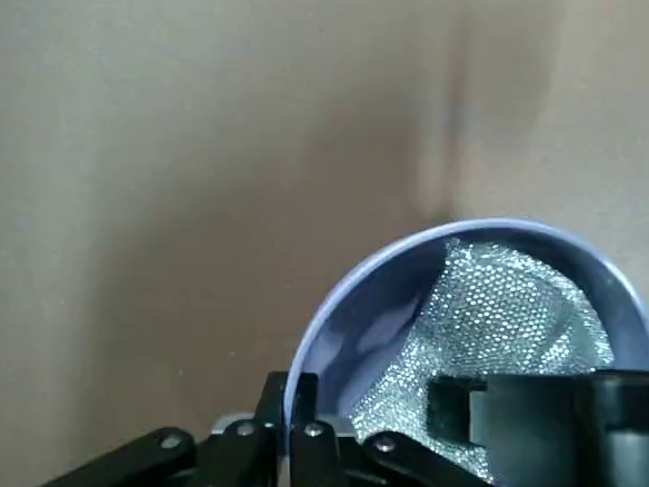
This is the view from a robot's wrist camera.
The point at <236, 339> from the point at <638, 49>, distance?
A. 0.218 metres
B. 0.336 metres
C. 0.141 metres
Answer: A
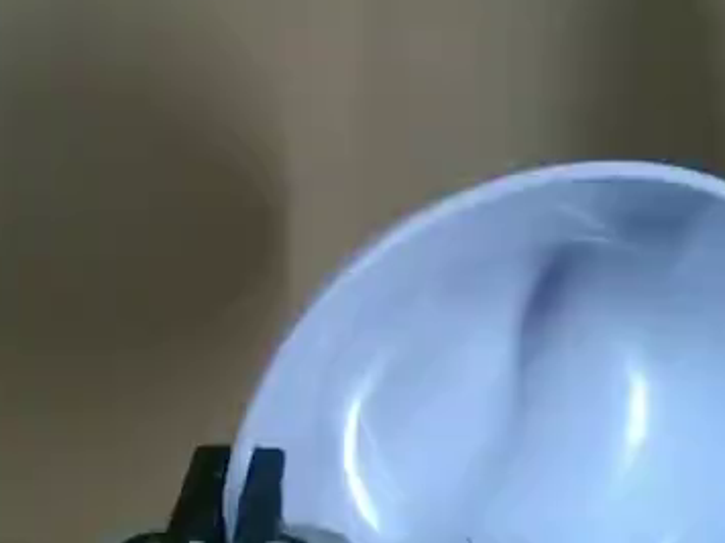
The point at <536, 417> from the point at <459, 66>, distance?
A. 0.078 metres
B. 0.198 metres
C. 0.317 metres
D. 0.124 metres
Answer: D
